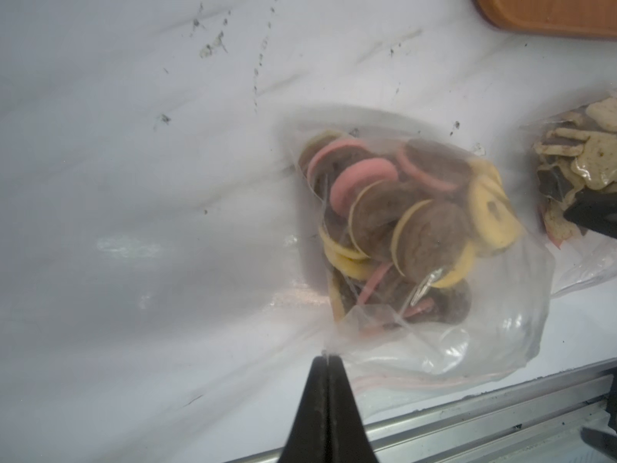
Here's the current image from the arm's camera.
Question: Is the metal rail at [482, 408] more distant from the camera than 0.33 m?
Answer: No.

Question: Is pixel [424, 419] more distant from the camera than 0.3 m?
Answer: No.

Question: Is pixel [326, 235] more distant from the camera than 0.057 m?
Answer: Yes.

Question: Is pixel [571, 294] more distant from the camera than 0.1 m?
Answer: Yes.

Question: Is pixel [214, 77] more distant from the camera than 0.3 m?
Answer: No.

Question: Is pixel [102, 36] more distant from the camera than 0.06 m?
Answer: Yes.

